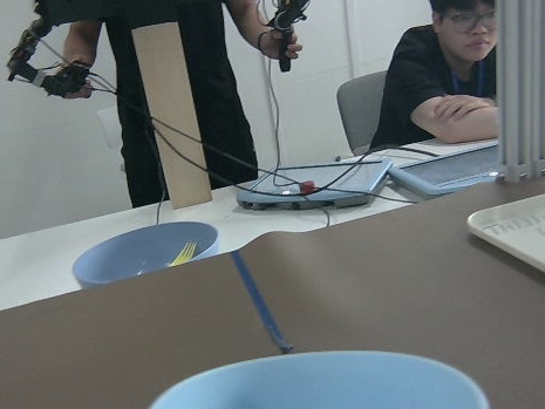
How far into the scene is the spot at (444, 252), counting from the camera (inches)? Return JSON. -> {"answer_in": 22.0}
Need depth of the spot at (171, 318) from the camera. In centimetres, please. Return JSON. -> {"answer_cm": 52.6}
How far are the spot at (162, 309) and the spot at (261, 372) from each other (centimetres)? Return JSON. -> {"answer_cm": 37.4}
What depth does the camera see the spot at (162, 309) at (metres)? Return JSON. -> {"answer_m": 0.545}
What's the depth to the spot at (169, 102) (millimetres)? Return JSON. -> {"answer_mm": 1174}
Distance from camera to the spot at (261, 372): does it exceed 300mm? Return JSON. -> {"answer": false}
